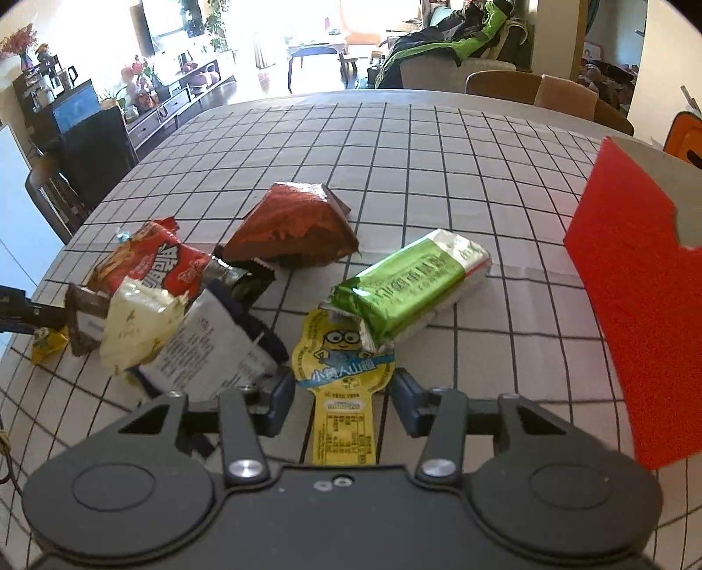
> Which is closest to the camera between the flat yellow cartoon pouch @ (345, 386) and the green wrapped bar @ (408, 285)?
The flat yellow cartoon pouch
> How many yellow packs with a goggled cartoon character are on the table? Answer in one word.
One
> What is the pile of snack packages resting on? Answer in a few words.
A table with a checked cloth
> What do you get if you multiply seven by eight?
Seven multiplied by eight is 56.
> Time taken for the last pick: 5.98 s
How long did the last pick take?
The last pick took 5.98 s.
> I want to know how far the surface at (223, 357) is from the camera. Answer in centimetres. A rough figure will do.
Approx. 17 centimetres
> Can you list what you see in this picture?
There are several wrapped snacks, a yellow cartoon pack, a red box, a table with a checked cloth, some chairs and a black gripper.
